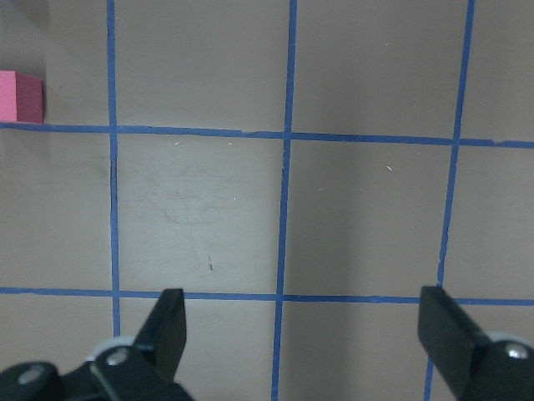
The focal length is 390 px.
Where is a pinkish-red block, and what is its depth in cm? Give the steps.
Position in the image: (20, 97)
Edge pixels: (22, 73), (22, 123)
Apparent size = 123 - 73 = 50 px
True size: about 6.0 cm
Distance from the camera = focal length * true size / apparent size = 390 * 6.0 / 50 = 46.8 cm
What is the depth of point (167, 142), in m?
0.54
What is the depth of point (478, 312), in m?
0.59
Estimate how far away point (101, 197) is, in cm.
55.0
